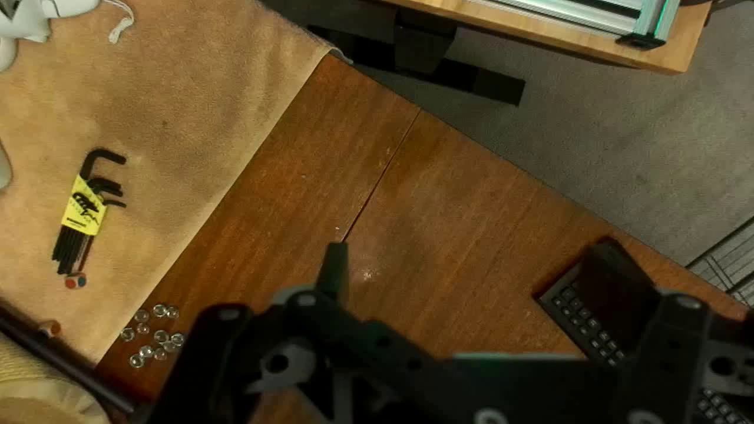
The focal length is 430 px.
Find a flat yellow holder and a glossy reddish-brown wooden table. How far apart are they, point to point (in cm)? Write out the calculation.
Flat yellow holder: at (83, 215), depth ≈ 60.2 cm
Glossy reddish-brown wooden table: at (460, 236), depth ≈ 61.2 cm
Gap in the image plane ≈ 52.7 cm
Depth gap = 61.2 − 60.2 = 1.0 cm
Distance = √(gap in the image plane² + depth gap²) = √(52.7² + 1.0²) = 52.7 cm
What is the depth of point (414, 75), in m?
1.30
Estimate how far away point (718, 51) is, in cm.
127.6
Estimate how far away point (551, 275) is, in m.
0.62
